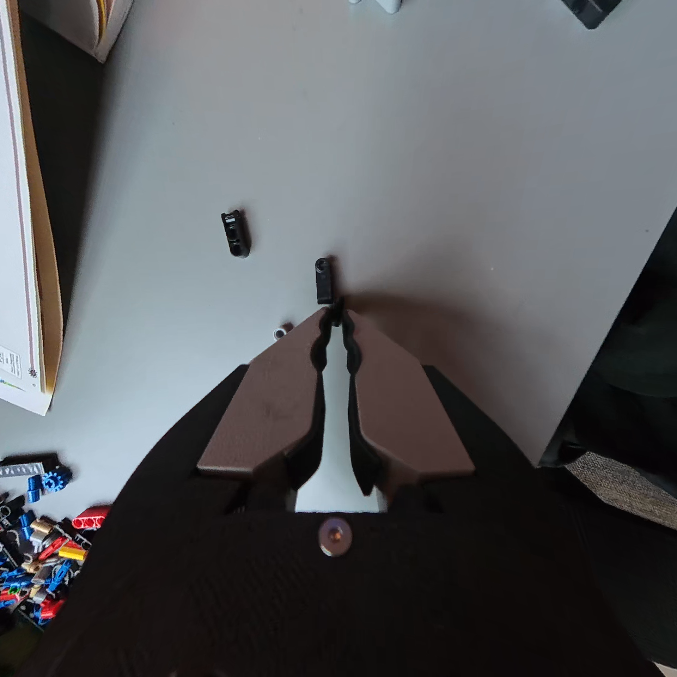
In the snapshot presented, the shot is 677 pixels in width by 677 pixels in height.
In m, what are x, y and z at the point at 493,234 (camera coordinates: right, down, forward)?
(0.078, -0.052, 0.144)

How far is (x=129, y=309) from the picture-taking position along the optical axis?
162 millimetres

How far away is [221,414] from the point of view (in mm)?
78

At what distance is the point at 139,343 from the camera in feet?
0.54

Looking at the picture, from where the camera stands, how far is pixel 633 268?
141 millimetres

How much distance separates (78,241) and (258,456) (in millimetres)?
174

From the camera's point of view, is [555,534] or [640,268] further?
[640,268]

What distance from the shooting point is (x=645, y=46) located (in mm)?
126

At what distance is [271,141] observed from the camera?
143mm

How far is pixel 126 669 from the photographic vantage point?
0.04 metres

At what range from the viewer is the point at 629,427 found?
0.22 metres

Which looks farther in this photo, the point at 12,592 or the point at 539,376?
the point at 12,592

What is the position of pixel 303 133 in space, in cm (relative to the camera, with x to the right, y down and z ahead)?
(-1.7, -10.2, 14.1)

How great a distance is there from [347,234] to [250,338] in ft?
0.26

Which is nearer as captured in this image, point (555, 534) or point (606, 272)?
point (555, 534)

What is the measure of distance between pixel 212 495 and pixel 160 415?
139 mm

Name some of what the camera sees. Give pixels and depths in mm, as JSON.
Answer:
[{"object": "grey table", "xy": [403, 165], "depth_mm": 141}]

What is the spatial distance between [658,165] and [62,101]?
11.58 inches
